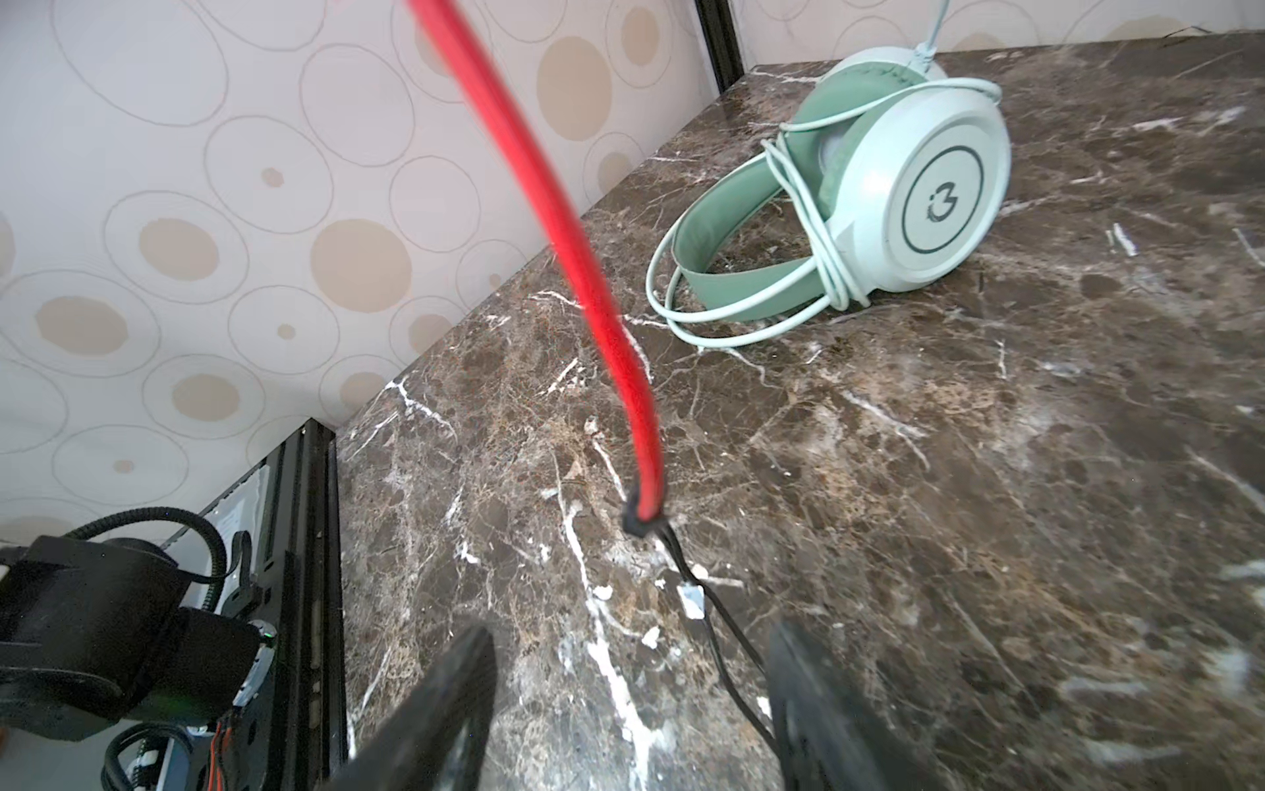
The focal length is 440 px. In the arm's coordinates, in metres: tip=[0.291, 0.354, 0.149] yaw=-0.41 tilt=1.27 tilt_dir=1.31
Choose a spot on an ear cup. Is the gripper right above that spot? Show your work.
Ear cup: pixel (863, 84)
Spot straight below the gripper: (768, 741)
Error right in the image ≈ 0.144 m
Error up in the image ≈ 0.282 m
Image right, in the arm's axes = (cos(yaw), sin(yaw)) = (cos(-0.41), sin(-0.41)) = (0.917, -0.399)
Image up, in the arm's axes = (-sin(yaw), cos(yaw)) = (0.399, 0.917)
Move = error right × image right + error up × image up = 0.144 × (0.917, -0.399) + 0.282 × (0.399, 0.917) = (0.245, 0.201) m
Goal = tip + move = (0.291, 0.354) + (0.245, 0.201) = (0.536, 0.555) m
Distance to move = √(0.245² + 0.201²) = 0.317 m
Lined up (within 0.02 m)? 0.317 ≥ 0.02, so no
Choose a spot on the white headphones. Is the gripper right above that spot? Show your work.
White headphones: pixel (889, 157)
Spot straight below the gripper: (768, 741)
Error right in the image ≈ 0.128 m
Error up in the image ≈ 0.206 m
Image right, in the arm's axes = (cos(yaw), sin(yaw)) = (cos(-0.41), sin(-0.41)) = (0.917, -0.399)
Image up, in the arm's axes = (-sin(yaw), cos(yaw)) = (0.399, 0.917)
Move = error right × image right + error up × image up = 0.128 × (0.917, -0.399) + 0.206 × (0.399, 0.917) = (0.200, 0.138) m
Goal = tip + move = (0.291, 0.354) + (0.200, 0.138) = (0.491, 0.492) m
Distance to move = √(0.200² + 0.138²) = 0.243 m
Lined up (within 0.02 m)? 0.243 ≥ 0.02, so no
